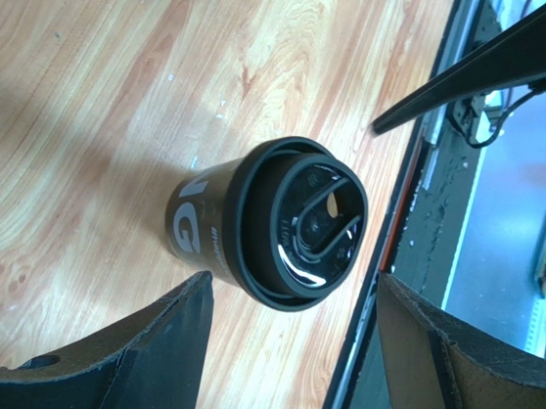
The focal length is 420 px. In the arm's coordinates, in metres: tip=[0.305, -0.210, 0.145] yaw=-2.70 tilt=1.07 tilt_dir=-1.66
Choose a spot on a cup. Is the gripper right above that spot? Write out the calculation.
Cup: pixel (265, 214)
Where the gripper would land: (136, 258)
Offset right in the picture: about 0.014 m
Offset up in the picture: about 0.025 m
Picture right, in the arm's axes = (cos(yaw), sin(yaw)) = (cos(-2.70), sin(-2.70)) = (-0.904, -0.427)
Picture up, in the arm's axes = (-sin(yaw), cos(yaw)) = (0.427, -0.904)
Move = offset right * picture right + offset up * picture up = 0.014 * (-0.904, -0.427) + 0.025 * (0.427, -0.904) = (-0.002, -0.029) m
Target = tip + move = (0.305, -0.210) + (-0.002, -0.029) = (0.303, -0.239) m
Distance to move = sqrt((-0.002)^2 + (-0.029)^2) = 0.029 m
Lined up (within 0.02 m)? 0.029 >= 0.02, so no
